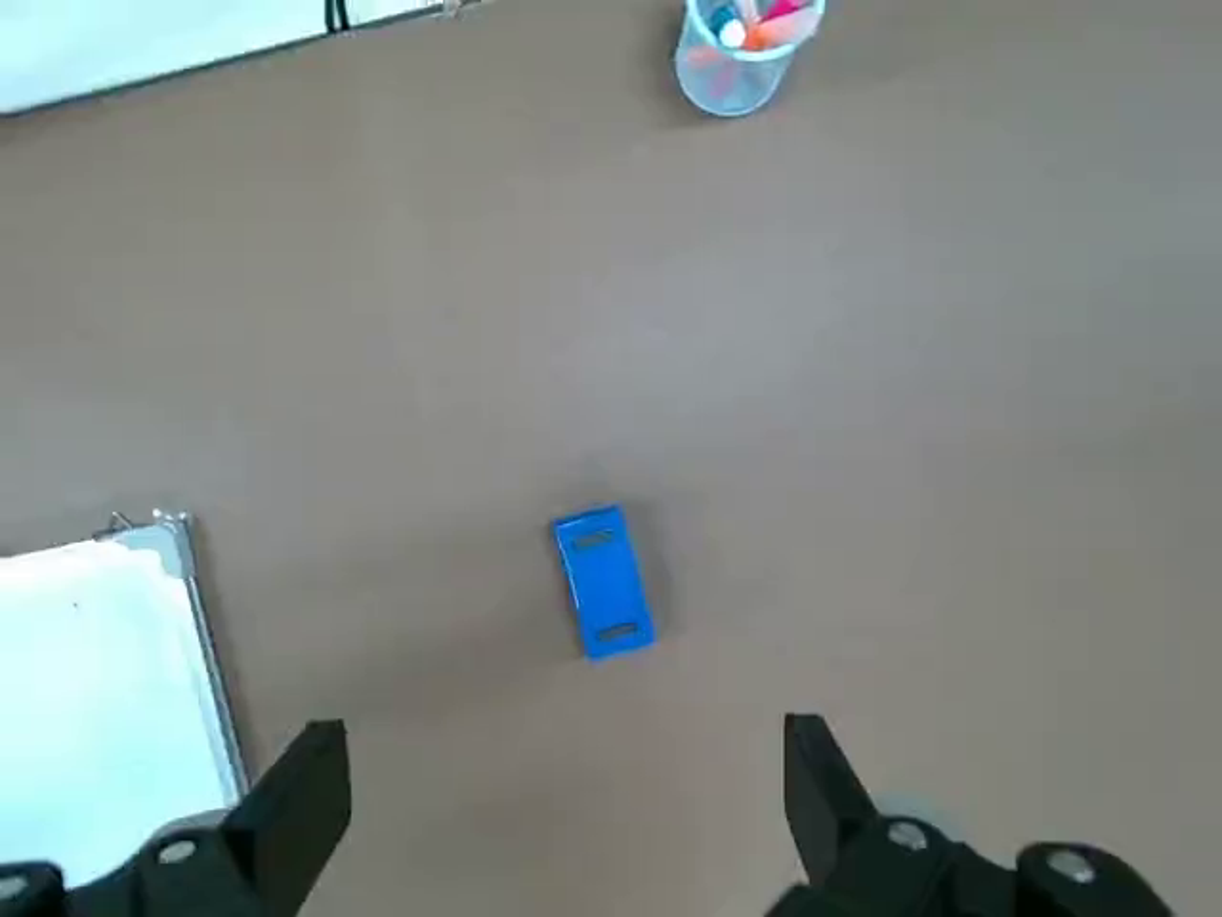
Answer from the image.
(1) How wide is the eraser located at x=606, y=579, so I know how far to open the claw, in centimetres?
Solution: 5.6 cm
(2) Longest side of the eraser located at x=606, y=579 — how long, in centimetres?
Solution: 11.3 cm
